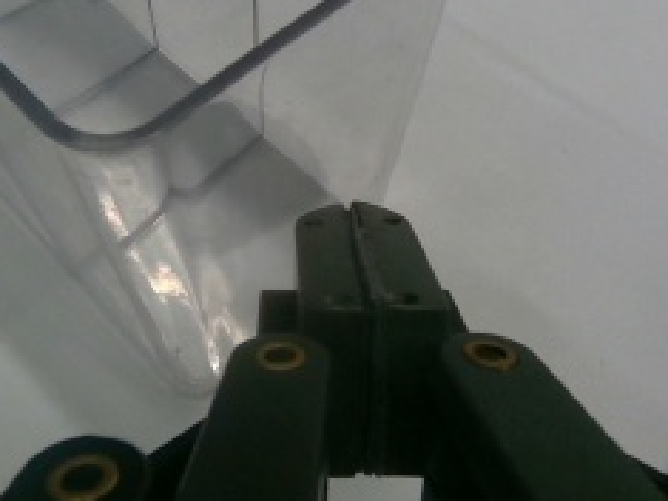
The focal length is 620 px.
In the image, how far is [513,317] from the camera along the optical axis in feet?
0.471

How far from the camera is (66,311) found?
134 millimetres

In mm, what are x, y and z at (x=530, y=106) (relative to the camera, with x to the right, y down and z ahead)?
(54, -40, 174)

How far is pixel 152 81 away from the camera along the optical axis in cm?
16.6

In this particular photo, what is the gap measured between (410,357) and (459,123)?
0.346 ft

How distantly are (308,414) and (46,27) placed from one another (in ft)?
0.523

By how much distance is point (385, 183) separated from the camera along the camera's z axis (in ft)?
0.512

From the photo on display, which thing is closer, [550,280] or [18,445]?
[18,445]

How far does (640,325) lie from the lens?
0.146m

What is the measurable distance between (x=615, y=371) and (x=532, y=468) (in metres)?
0.095

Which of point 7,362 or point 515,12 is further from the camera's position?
point 515,12

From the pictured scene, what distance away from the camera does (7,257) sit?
139 millimetres

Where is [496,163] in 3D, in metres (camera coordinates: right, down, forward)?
(0.042, -0.023, 0.164)

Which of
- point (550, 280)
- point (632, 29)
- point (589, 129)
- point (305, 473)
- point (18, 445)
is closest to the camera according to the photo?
point (305, 473)

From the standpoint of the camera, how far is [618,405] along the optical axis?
13.6cm

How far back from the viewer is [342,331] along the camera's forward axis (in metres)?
0.078

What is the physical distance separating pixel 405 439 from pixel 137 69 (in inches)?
5.18

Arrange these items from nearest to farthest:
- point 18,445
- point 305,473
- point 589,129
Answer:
point 305,473, point 18,445, point 589,129

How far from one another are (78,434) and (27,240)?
0.158 feet

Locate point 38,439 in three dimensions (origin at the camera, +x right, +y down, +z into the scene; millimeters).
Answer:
(-59, 38, 121)

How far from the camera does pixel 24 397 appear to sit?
12.5 cm

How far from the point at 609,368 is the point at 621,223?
3.9 cm

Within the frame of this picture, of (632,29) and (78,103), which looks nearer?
(78,103)
